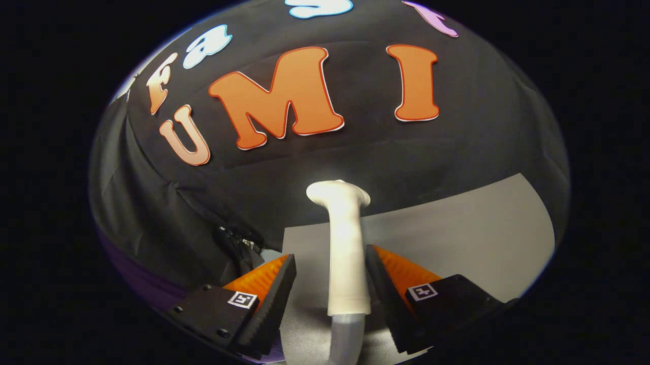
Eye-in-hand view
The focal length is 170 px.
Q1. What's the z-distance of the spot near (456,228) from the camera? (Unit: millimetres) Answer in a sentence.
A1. It's 175 mm away.

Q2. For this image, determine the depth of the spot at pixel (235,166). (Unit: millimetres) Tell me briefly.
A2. Around 585 mm.

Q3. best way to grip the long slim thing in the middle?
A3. Close both jaws around its shaft.

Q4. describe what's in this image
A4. A fisheye view shows two black and orange gripper fingers either side of a white handled object, over a grey surface, with colourful cut-out letters on a black backdrop behind.

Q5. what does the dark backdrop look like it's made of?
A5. It looks like black fabric, with visible creases and folds.

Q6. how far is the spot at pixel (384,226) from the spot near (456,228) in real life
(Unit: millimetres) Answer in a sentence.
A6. That's roughly 109 mm.

